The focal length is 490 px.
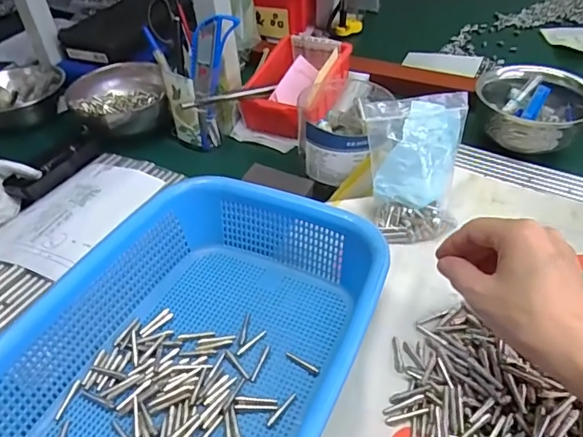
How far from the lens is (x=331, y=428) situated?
0.329 metres

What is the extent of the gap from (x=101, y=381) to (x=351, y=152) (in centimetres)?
28.6

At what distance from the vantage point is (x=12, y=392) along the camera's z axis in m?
0.320

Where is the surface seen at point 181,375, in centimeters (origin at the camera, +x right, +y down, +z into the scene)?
(-8.1, 11.5, 36.1)

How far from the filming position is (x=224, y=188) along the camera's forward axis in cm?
42.0

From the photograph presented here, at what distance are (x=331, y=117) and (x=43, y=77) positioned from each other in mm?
402

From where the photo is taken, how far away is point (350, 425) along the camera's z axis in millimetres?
332

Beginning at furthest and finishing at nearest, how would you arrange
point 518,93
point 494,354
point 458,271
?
point 518,93 → point 494,354 → point 458,271

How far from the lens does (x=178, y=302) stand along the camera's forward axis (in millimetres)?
418

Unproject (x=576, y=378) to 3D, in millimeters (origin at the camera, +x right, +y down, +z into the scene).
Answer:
(139, 78, 240)

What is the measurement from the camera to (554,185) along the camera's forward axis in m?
0.509

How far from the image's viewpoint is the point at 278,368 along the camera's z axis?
1.201ft

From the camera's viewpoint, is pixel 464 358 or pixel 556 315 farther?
pixel 464 358

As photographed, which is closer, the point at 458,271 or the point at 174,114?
the point at 458,271

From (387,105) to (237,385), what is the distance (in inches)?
10.16

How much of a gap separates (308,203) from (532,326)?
19.7 centimetres

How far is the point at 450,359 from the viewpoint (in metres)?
0.357

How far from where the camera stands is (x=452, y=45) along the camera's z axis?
0.760 metres

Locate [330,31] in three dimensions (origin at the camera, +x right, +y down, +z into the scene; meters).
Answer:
(0.064, -0.309, 0.811)

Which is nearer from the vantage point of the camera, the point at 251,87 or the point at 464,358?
the point at 464,358

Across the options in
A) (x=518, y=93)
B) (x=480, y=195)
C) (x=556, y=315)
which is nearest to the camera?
(x=556, y=315)

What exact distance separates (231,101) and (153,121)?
99 millimetres

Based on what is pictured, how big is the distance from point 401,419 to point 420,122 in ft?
0.794
